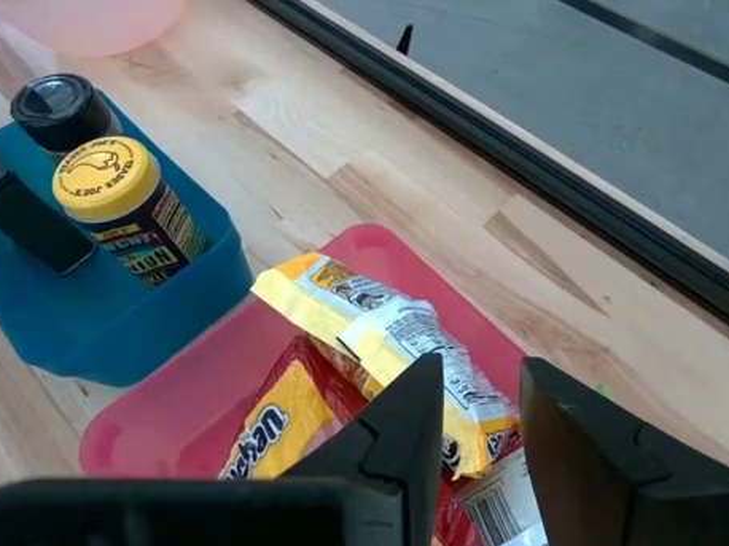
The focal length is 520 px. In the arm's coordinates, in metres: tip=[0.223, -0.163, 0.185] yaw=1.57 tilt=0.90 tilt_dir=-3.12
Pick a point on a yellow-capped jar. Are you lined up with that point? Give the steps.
Yellow-capped jar: pixel (113, 193)
Going straight down, the gripper lands at: (472, 467)
Error right in the picture: about -0.170 m
Error up in the picture: about 0.130 m
Picture right, in the arm's axes = (cos(yaw), sin(yaw)) = (cos(1.57), sin(1.57)) = (0.001, 1.000)
Picture up, in the arm's axes = (-sin(yaw), cos(yaw)) = (-1.000, 0.001)
Move = error right * picture right + error up * picture up = -0.170 * (0.001, 1.000) + 0.130 * (-1.000, 0.001) = (-0.130, -0.170) m
Goal = tip + move = (0.223, -0.163) + (-0.130, -0.170) = (0.093, -0.333) m
Distance to move = sqrt((-0.130)^2 + (-0.170)^2) = 0.214 m
Lined up (within 0.02 m)? 0.214 >= 0.02, so no
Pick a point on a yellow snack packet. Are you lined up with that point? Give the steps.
Yellow snack packet: pixel (350, 311)
Going straight down, the gripper lands at: (472, 467)
Error right in the picture: about -0.046 m
Error up in the picture: about 0.058 m
Picture right, in the arm's axes = (cos(yaw), sin(yaw)) = (cos(1.57), sin(1.57)) = (0.001, 1.000)
Picture up, in the arm's axes = (-sin(yaw), cos(yaw)) = (-1.000, 0.001)
Move = error right * picture right + error up * picture up = -0.046 * (0.001, 1.000) + 0.058 * (-1.000, 0.001) = (-0.058, -0.046) m
Goal = tip + move = (0.223, -0.163) + (-0.058, -0.046) = (0.165, -0.209) m
Distance to move = sqrt((-0.058)^2 + (-0.046)^2) = 0.074 m
Lined up (within 0.02 m)? 0.074 >= 0.02, so no
